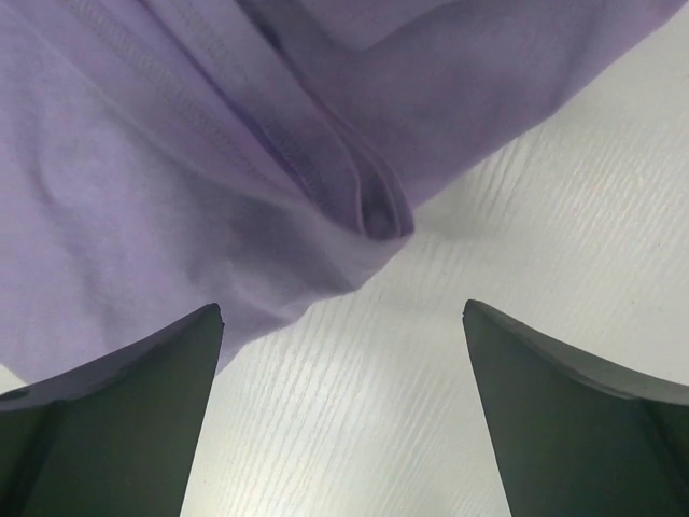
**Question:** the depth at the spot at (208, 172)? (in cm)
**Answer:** ~16.4 cm

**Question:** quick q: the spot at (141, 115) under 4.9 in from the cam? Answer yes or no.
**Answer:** no

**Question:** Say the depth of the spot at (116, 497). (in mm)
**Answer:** ~81 mm

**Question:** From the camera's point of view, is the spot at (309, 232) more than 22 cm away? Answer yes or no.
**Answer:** no

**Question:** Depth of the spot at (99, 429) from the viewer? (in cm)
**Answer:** ~7.6 cm

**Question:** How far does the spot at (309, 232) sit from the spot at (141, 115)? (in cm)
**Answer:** ~7.9 cm

